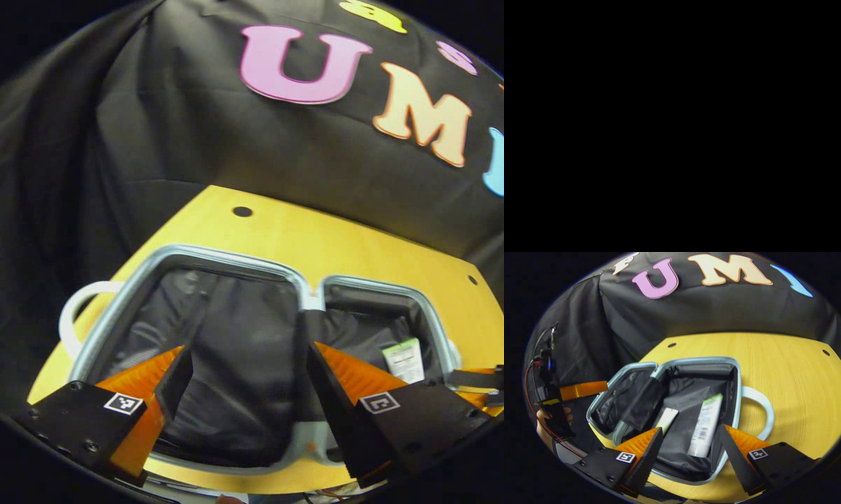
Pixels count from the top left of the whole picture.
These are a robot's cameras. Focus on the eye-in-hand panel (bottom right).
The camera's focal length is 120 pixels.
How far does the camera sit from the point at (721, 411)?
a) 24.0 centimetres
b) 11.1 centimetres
a
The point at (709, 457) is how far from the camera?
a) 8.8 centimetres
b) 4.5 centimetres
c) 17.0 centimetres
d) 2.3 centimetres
c
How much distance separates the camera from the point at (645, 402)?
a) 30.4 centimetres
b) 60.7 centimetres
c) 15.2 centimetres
a
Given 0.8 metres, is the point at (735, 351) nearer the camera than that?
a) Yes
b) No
a
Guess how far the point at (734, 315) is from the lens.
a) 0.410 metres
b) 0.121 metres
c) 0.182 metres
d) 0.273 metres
a
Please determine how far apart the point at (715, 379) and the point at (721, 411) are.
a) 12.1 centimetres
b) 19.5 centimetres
a
